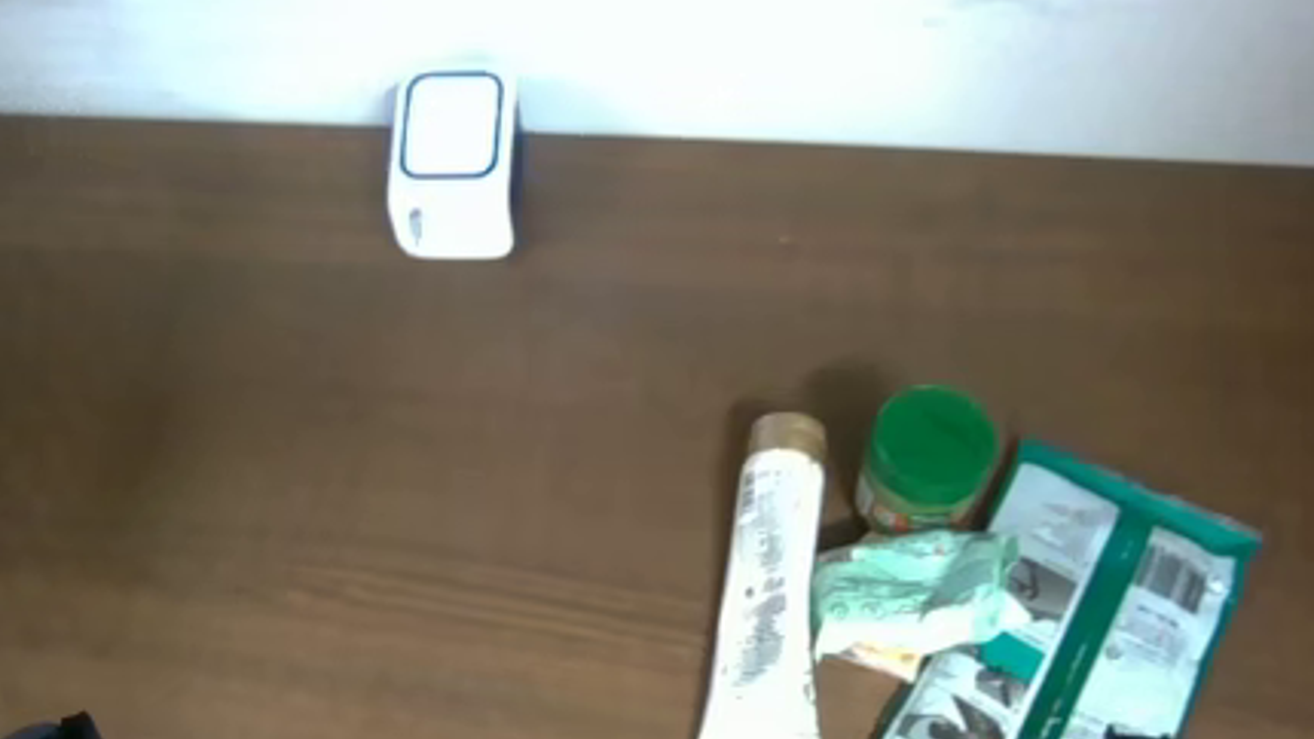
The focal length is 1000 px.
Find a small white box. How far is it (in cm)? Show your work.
Position in the image: (450, 166)
Edges: (452, 71), (452, 258)
Span in pixels = 258 - 71 = 187 px
Actual span: about 13.6 cm
Distance = focal length * actual span / span in pixels = 1000 * 13.6 / 187 = 72.7 cm
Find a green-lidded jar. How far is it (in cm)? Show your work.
Position in the image: (933, 441)
Edges: (910, 530), (950, 389)
Span in pixels = sqrt((950 - 910)^2 + (530 - 389)^2) = 147 px
Actual span: about 8.3 cm
Distance = focal length * actual span / span in pixels = 1000 * 8.3 / 147 = 56.5 cm
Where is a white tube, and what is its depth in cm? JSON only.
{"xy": [756, 731], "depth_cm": 52.4}
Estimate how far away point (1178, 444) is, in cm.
62.3
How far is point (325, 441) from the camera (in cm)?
68.7
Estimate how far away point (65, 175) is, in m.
0.85
